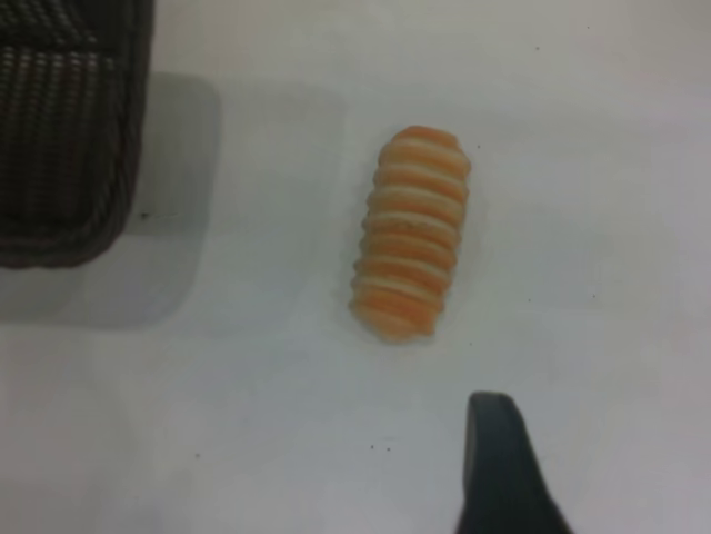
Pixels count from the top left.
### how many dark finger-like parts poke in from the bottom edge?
Just one

### camera to the bread at [410, 247] distance pls
Roughly is fine.
412 mm

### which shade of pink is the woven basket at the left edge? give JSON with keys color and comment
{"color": "dark brown or black", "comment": "the basket isn't pink, it's dark"}

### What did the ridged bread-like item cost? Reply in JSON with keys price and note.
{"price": null, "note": "can't tell the price from a photo"}

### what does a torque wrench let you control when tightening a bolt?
The tightening torque

